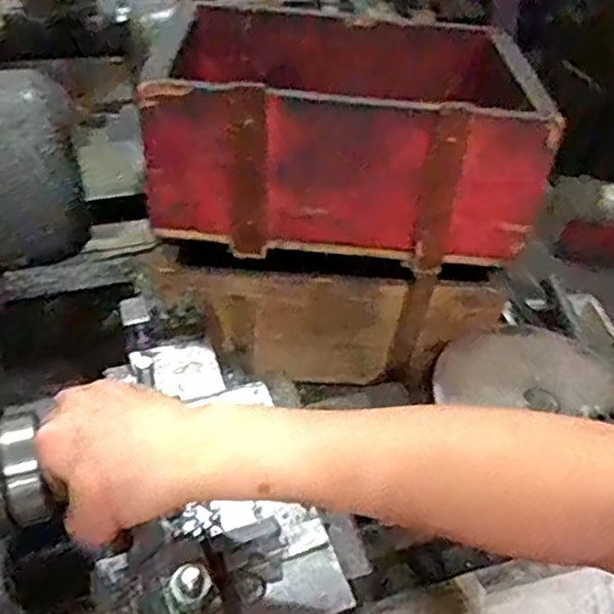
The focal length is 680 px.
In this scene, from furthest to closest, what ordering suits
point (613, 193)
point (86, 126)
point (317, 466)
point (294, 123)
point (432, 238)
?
1. point (613, 193)
2. point (86, 126)
3. point (432, 238)
4. point (294, 123)
5. point (317, 466)

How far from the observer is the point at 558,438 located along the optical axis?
0.309m

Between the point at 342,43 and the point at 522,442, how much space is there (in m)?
0.590

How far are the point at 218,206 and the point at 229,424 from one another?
1.032ft

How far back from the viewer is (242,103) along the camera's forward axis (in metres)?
0.557

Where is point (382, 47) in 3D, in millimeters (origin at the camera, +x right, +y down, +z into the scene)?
(84, -291, 763)

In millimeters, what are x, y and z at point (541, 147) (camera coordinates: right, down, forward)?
(201, -136, 584)

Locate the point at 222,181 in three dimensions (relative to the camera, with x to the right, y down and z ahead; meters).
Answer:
(-0.075, -0.111, 0.603)

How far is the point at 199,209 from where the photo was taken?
62.3 centimetres

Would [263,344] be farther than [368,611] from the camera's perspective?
Yes

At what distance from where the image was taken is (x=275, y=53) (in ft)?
2.588

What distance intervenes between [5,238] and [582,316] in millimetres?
647

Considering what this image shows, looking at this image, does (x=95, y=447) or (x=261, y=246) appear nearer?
(x=95, y=447)

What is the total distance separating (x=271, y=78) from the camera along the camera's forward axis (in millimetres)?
807

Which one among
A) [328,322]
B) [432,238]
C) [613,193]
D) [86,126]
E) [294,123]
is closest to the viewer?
[294,123]

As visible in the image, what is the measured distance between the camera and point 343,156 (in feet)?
1.929

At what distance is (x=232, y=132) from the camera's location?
57.1cm

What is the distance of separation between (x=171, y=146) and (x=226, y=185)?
0.057 meters

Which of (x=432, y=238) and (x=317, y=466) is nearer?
(x=317, y=466)

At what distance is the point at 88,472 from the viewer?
353mm

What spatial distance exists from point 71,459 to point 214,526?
0.367 feet

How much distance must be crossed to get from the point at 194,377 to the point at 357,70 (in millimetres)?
429

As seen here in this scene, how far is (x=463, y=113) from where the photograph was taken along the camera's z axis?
0.555 metres
